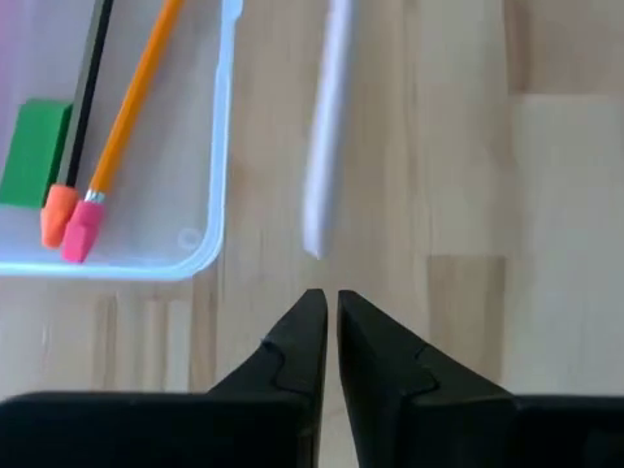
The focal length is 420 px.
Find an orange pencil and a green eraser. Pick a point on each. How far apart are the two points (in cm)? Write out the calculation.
Orange pencil: pixel (86, 220), depth ≈ 16.7 cm
Green eraser: pixel (31, 168), depth ≈ 17.2 cm
Difference across the image ≈ 3.4 cm
Depth difference = 17.2 - 16.7 = 0.5 cm
Distance = √(difference across the image² + depth difference²) = √(3.4² + 0.5²) = 3.4 cm
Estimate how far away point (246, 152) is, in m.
0.180
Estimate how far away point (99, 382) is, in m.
0.167
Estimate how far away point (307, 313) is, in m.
0.089
